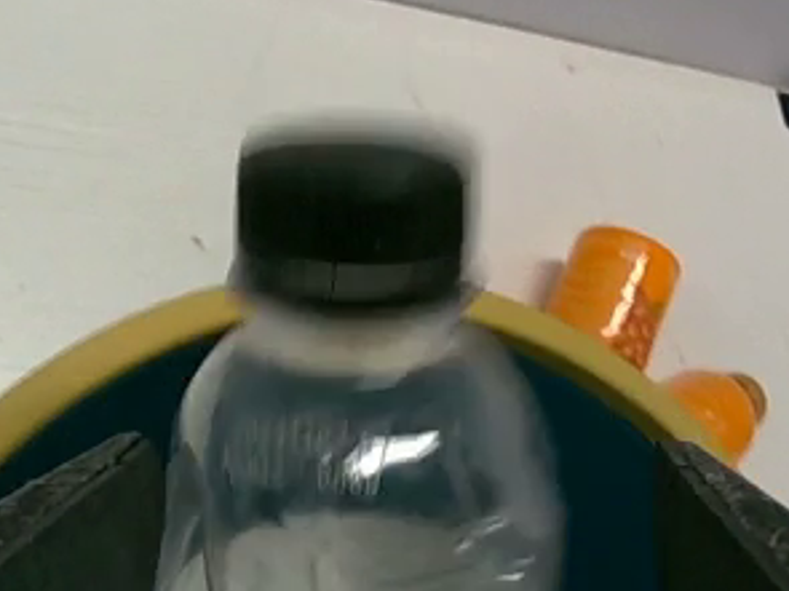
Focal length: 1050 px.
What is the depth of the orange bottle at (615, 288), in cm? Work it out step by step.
Real size ≈ 6.1 cm
Edges: (565, 265), (664, 312)
Apparent size = √((664 − 565)² + (312 − 265)²) = 110 px
Distance = focal length × real size / apparent size = 1050 × 6.1 / 110 = 58.2 cm
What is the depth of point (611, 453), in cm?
28.4
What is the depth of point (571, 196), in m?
0.668
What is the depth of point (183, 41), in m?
0.557
